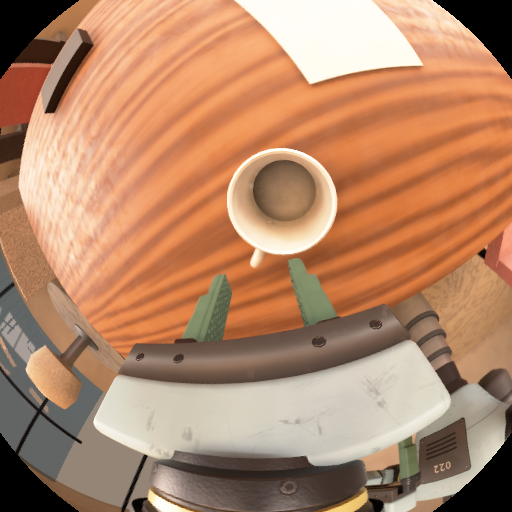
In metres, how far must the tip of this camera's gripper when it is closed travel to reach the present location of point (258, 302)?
0.173

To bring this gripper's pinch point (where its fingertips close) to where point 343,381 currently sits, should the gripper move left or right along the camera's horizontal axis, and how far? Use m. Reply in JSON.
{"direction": "right", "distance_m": 0.020}

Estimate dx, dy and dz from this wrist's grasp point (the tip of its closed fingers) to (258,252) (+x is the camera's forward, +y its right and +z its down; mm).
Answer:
(27, 0, -21)

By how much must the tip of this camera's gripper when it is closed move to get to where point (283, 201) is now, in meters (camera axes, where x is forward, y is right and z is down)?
(0.072, 0.032, -0.085)

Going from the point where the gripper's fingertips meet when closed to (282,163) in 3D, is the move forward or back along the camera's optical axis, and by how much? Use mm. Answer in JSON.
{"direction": "forward", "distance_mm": 50}

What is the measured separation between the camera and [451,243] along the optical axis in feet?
0.642

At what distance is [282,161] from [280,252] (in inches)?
4.56

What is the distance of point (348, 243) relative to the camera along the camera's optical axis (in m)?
0.238

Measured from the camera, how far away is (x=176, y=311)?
36.8 centimetres

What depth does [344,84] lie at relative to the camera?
0.142 metres

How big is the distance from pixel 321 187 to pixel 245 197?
0.261 feet

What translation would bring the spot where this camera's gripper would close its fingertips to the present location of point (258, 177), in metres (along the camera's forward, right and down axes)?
(0.063, 0.001, -0.113)

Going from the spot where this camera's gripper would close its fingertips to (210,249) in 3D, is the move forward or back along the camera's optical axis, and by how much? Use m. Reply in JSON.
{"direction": "forward", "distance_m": 0.129}

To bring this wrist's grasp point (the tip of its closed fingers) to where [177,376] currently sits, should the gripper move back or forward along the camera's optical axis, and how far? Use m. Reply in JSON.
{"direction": "back", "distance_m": 0.101}

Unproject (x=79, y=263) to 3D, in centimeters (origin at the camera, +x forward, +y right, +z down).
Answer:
(38.8, -53.4, 2.3)

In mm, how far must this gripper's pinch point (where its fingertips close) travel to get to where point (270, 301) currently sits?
168

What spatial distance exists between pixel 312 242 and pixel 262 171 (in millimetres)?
114

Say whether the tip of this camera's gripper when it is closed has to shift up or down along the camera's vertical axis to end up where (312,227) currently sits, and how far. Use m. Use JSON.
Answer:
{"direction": "up", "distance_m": 0.045}

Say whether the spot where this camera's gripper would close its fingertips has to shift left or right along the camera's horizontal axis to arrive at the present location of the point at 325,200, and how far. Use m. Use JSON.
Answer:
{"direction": "right", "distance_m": 0.062}

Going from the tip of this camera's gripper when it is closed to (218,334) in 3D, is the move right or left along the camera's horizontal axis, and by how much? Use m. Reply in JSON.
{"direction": "left", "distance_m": 0.025}
